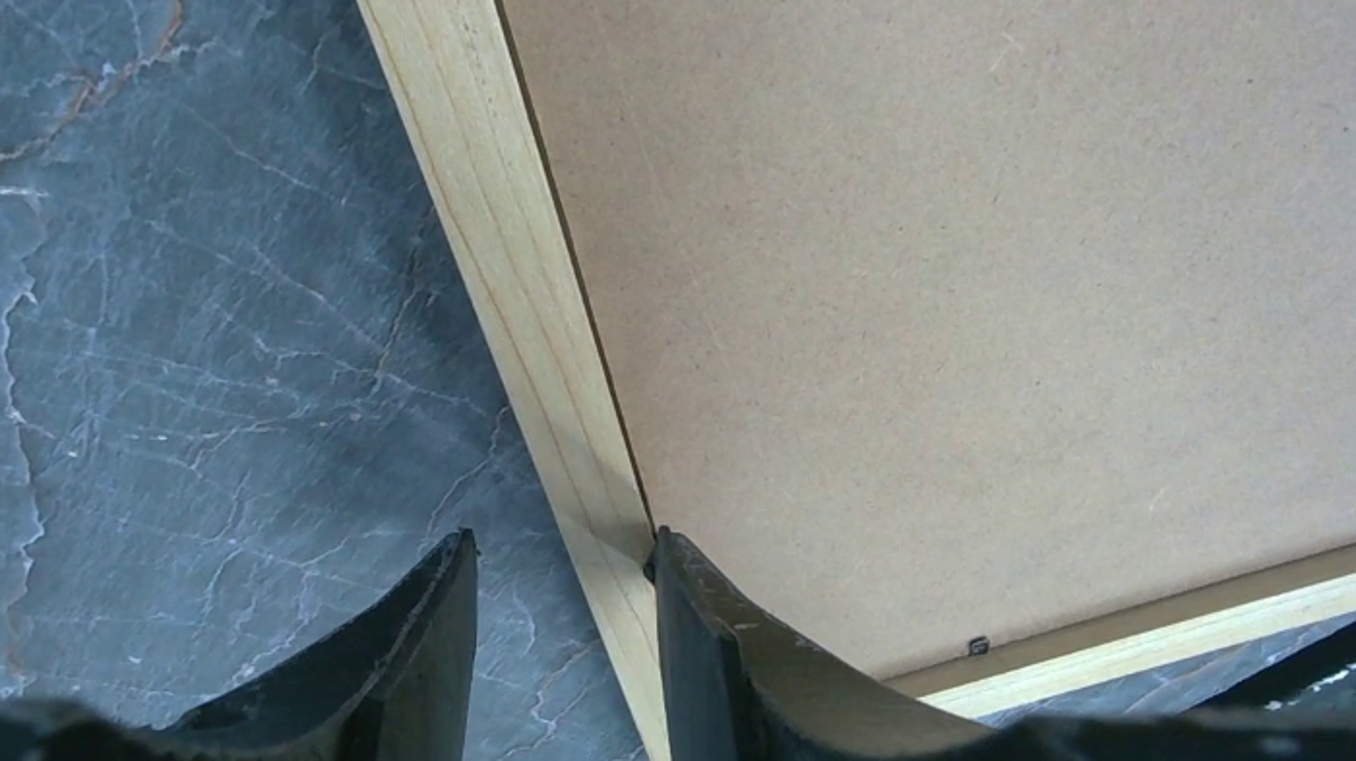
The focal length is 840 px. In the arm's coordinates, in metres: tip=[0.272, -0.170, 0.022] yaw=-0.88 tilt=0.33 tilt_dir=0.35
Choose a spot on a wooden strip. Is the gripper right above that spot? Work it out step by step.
Wooden strip: pixel (1320, 587)
Going straight down, the gripper lands at: (566, 550)
Offset right in the image ≈ 0.174 m
Offset up in the image ≈ -0.034 m
Image right, in the arm's axes = (cos(yaw), sin(yaw)) = (cos(-0.88), sin(-0.88)) = (0.637, -0.771)
Image up, in the arm's axes = (-sin(yaw), cos(yaw)) = (0.771, 0.637)
Move = offset right × image right + offset up × image up = 0.174 × (0.637, -0.771) + (-0.034) × (0.771, 0.637) = (0.085, -0.156) m
New position = tip + move = (0.272, -0.170) + (0.085, -0.156) = (0.357, -0.326) m
Length of the move = √(0.085² + (-0.156)²) = 0.178 m
Lined up (within 0.02 m)? 0.178 ≥ 0.02, so no
